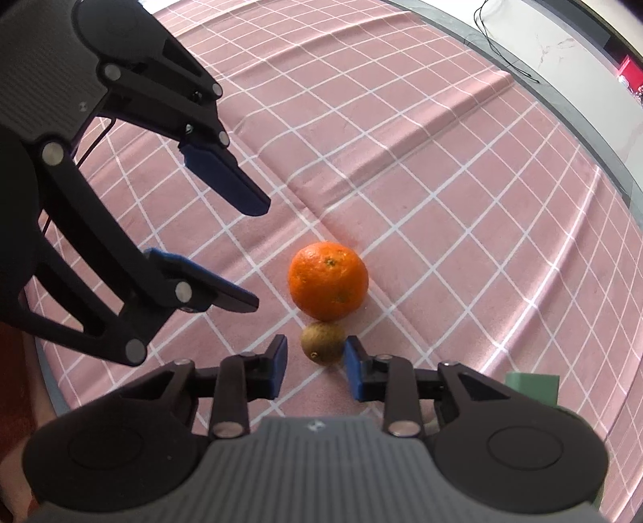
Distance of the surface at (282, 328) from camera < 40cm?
yes
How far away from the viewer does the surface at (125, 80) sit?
7.2cm
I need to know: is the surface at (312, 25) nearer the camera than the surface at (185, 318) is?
no
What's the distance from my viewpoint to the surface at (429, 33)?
29.2cm
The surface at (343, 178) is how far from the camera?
21.5cm
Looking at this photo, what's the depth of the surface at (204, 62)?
26.7cm
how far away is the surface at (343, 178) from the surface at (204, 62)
23.3cm
